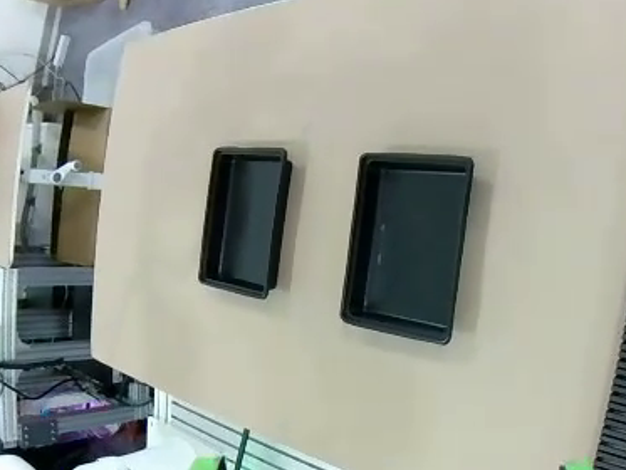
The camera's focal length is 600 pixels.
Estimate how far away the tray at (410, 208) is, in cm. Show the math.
Real span ≈ 18.9 cm
Edges: (394, 333), (418, 155)
Apparent span = √((418 − 394)² + (333 − 155)²) = 180 px
Distance = focal length × real span ÷ apparent span = 600 × 18.9 ÷ 180 = 63.0 cm
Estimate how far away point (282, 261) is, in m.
0.763
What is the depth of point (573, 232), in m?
0.549
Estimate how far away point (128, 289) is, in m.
0.977
